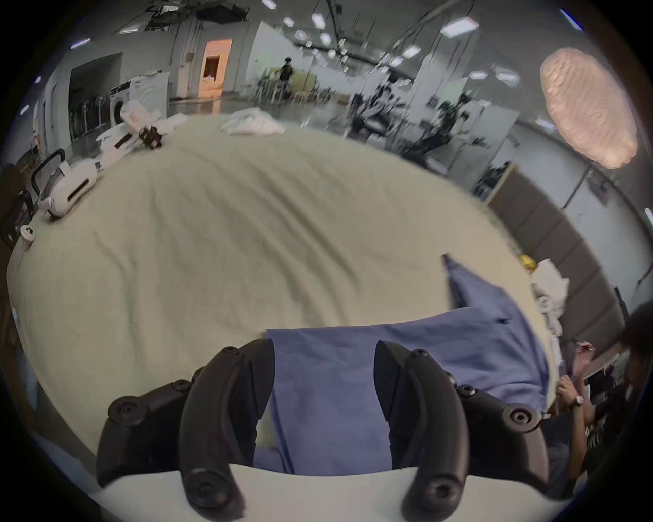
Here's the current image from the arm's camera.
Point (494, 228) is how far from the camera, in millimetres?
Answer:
Around 419 millimetres
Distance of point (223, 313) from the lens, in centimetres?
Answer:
Around 14.4 centimetres
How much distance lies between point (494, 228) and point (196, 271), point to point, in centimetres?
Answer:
Around 67.6 centimetres
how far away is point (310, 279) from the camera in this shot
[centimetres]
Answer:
Around 18.3 centimetres
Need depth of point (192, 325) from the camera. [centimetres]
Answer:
Around 12.9 centimetres
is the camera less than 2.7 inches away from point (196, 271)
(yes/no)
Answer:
No
